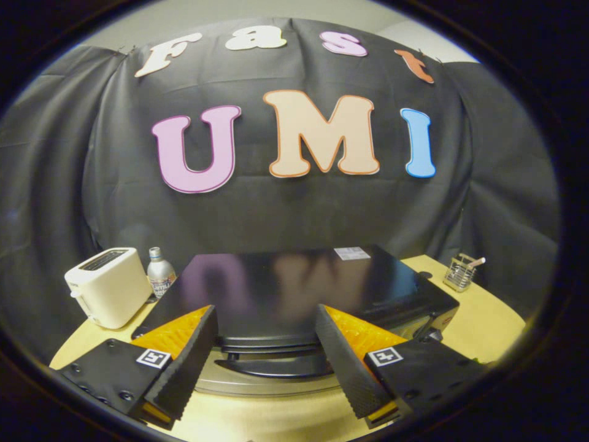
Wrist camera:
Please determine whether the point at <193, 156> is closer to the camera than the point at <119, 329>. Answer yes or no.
No

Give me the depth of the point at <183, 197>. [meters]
0.544

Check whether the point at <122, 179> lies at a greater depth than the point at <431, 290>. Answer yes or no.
Yes

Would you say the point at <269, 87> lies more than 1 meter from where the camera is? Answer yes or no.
No

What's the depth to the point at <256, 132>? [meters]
0.519

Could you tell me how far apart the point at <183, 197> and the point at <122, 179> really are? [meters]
0.270

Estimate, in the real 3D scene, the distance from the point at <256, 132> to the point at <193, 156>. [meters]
0.205

